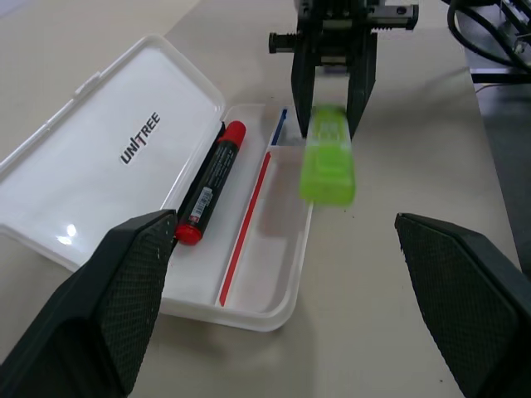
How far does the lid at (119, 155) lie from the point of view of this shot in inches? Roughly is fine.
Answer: 8 inches
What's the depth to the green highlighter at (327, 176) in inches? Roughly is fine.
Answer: 7 inches
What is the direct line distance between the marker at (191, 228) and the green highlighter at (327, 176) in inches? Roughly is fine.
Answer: 4 inches
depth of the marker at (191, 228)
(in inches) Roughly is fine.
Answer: 8 inches
